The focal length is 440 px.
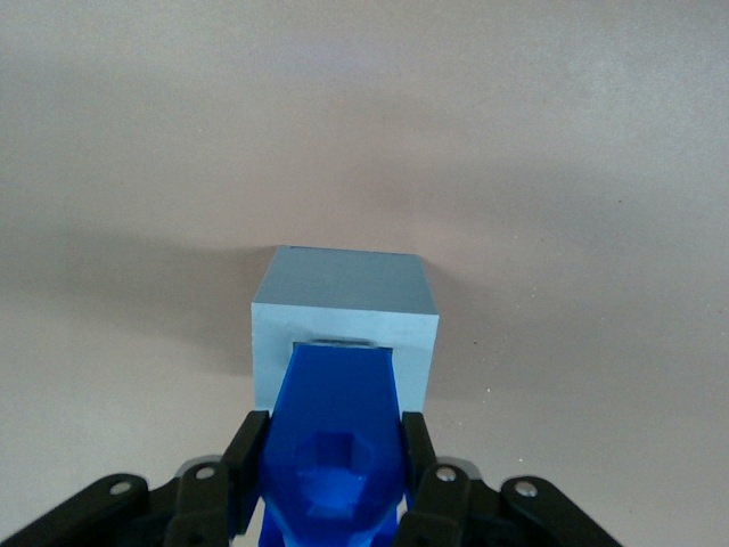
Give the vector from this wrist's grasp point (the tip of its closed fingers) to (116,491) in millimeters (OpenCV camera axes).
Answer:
(-47, -4, -57)

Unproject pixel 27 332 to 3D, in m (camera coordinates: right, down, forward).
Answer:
(-0.229, 0.039, 0.291)

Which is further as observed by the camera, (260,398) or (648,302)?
(648,302)

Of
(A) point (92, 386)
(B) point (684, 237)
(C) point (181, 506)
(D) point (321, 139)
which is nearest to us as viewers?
(C) point (181, 506)

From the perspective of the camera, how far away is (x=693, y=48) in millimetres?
239

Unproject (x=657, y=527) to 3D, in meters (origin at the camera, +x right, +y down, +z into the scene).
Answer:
(0.260, 0.228, 0.393)

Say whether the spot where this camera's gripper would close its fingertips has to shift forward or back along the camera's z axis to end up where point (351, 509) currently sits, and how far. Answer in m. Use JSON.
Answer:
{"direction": "back", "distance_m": 0.033}

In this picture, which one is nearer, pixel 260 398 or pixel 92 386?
pixel 260 398

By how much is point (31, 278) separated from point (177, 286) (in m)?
0.09

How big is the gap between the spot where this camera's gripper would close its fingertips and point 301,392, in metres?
0.02

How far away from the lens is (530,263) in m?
0.29

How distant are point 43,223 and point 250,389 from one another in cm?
16.8

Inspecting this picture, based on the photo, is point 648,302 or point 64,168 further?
point 648,302

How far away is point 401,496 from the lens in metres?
0.13

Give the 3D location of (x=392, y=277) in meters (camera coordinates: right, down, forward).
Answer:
(0.013, 0.002, 0.243)

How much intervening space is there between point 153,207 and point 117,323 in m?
0.09

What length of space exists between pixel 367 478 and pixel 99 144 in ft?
0.77

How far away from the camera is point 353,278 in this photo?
237 millimetres

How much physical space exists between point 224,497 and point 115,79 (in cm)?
23.1

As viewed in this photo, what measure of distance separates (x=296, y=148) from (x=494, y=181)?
0.391 feet

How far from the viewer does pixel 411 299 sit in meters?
0.22

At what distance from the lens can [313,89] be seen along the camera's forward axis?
0.787 ft

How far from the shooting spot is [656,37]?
23.6cm

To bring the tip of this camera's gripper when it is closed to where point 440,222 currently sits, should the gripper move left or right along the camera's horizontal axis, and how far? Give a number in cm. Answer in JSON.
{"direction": "right", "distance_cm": 5.3}

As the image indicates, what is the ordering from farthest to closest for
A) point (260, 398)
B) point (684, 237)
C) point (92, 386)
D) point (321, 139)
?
point (92, 386)
point (684, 237)
point (321, 139)
point (260, 398)

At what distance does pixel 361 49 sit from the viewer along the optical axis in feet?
0.77

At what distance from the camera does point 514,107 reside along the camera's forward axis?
0.25m
